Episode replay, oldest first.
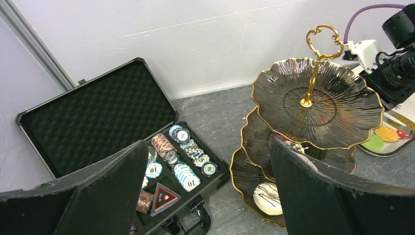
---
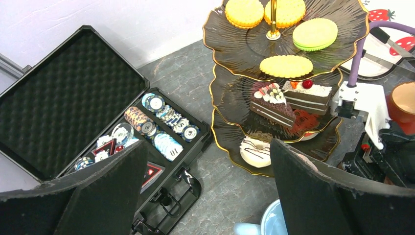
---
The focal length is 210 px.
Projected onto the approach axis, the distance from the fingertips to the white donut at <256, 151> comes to 11.5 cm.
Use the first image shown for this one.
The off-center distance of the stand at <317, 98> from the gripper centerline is 16.4 cm right.
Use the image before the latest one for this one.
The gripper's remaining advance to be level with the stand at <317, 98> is 14.3 cm.
